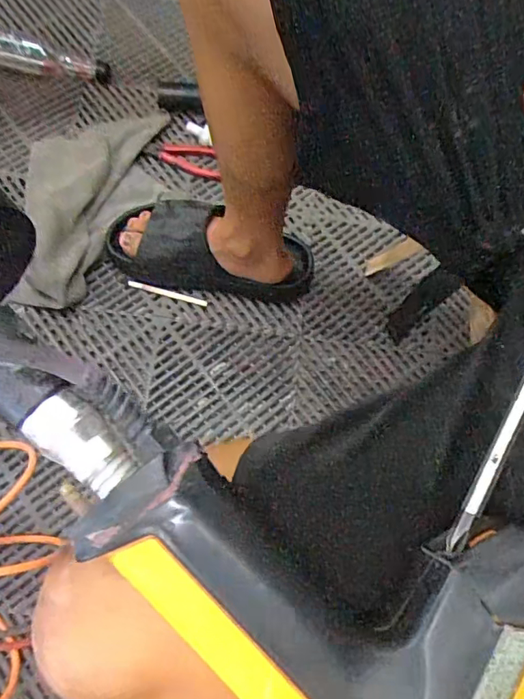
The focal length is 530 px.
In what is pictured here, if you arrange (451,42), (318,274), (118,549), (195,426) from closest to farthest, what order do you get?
(118,549) < (195,426) < (318,274) < (451,42)

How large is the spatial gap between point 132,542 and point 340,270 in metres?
0.667

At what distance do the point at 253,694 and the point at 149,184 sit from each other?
2.494ft

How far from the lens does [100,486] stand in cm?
18.3

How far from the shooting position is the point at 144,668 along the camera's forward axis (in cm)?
19.0

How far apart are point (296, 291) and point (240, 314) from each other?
90 millimetres

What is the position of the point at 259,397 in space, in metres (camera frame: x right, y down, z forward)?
(-0.004, 0.066, 0.735)

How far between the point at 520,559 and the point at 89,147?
2.687 feet

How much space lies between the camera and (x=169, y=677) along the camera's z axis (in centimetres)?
19.1

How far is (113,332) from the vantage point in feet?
2.466

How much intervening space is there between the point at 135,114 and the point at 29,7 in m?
0.284

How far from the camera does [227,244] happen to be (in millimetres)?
662

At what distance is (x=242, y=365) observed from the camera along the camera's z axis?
2.443 ft

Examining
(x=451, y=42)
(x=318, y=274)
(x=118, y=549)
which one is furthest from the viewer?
(x=451, y=42)

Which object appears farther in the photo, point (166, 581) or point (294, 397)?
point (294, 397)

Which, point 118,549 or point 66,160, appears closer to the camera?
point 118,549

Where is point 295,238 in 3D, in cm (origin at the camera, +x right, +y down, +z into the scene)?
(5.1, -16.9, 79.6)

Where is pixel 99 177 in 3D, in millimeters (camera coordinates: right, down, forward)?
(-246, -260, 794)

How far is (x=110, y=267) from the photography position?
2.526 ft

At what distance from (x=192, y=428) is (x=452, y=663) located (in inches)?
22.31

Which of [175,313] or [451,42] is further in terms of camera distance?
[451,42]

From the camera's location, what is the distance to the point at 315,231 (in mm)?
810

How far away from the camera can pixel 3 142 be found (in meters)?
0.836
